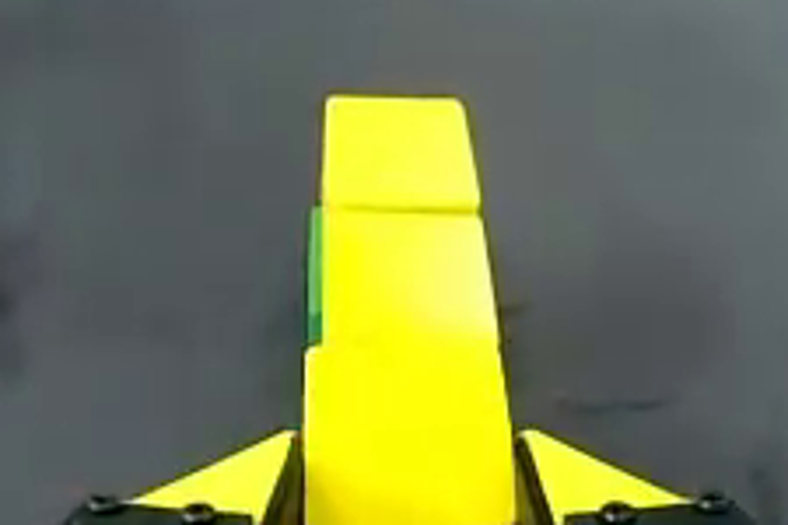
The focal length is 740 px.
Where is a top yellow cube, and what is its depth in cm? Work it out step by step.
Position in the image: (394, 155)
Endpoints: (323, 152), (470, 157)
Size in pixels = sqrt((470 - 323)**2 + (157 - 152)**2) = 147 px
Physical size ~ 2.8 cm
Depth = focal length * physical size / size in pixels = 740 * 2.8 / 147 = 14.1 cm
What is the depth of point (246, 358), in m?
0.207
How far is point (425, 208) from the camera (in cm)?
13.3
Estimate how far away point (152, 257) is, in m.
0.226
